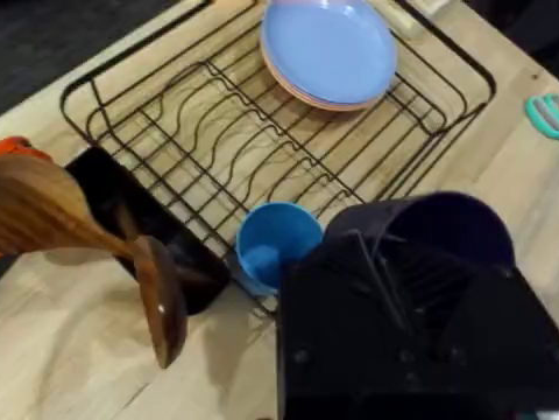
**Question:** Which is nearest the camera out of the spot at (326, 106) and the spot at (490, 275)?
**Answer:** Looks like the spot at (490, 275).

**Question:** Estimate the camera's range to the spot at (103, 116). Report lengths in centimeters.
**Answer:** 44.5 centimetres from the camera.

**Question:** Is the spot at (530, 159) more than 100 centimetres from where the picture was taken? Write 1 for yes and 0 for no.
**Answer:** 0

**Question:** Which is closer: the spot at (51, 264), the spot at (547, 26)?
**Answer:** The spot at (51, 264), I think.

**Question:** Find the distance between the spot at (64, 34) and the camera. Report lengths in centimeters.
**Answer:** It's about 148.3 centimetres away.

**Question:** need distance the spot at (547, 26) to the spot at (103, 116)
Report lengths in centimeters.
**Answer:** About 133.3 centimetres.

